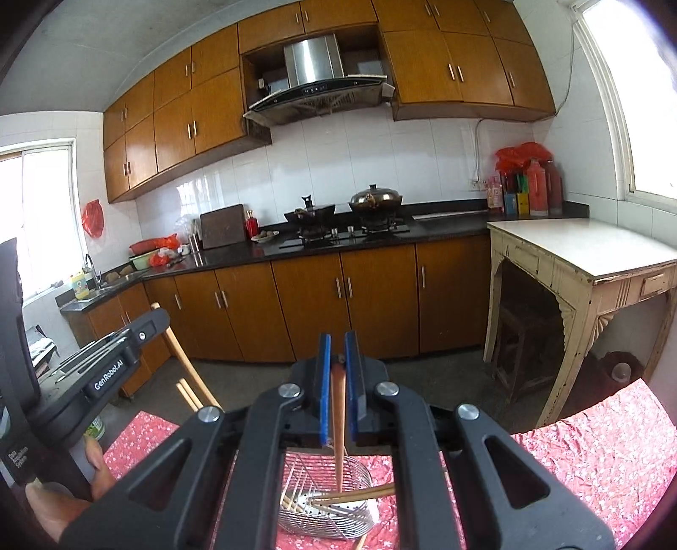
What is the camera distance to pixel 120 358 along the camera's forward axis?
99 mm

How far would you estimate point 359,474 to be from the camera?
1.012 feet

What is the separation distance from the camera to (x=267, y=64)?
133.8 cm

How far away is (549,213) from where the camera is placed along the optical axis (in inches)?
47.17

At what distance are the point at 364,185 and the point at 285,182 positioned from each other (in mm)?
561

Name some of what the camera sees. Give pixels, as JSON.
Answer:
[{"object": "wire basket", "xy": [360, 470]}]

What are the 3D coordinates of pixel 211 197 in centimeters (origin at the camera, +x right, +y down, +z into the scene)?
(-101.5, -63.4, 185.5)

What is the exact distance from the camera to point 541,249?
2.083 feet

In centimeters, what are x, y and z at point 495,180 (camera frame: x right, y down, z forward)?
(107.8, -65.4, 144.9)

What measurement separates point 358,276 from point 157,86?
2087 mm

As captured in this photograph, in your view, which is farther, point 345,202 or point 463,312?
point 345,202

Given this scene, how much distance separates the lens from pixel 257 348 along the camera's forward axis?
1.559 meters

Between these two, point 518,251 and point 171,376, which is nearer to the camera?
point 518,251

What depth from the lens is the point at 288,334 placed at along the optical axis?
1.481 meters

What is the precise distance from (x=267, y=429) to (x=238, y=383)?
165.2 centimetres

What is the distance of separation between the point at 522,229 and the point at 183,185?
238.5 centimetres

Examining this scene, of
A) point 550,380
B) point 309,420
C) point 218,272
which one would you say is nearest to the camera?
point 309,420

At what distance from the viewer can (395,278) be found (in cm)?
128.0
